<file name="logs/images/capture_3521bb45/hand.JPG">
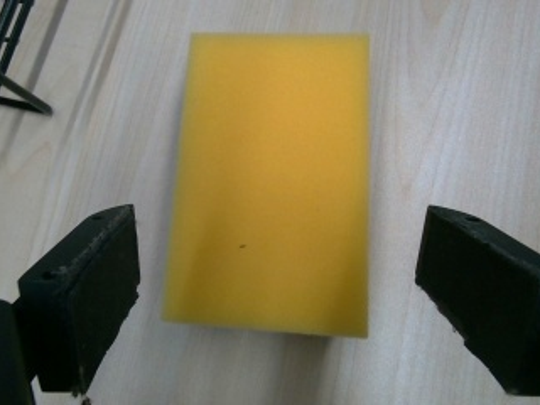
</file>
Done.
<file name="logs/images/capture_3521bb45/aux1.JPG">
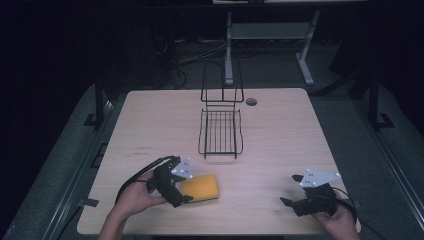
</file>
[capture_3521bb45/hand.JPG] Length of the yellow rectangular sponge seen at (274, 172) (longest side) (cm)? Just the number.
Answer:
10.7
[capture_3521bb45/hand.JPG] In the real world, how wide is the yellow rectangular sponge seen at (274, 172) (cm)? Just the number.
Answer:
6.7
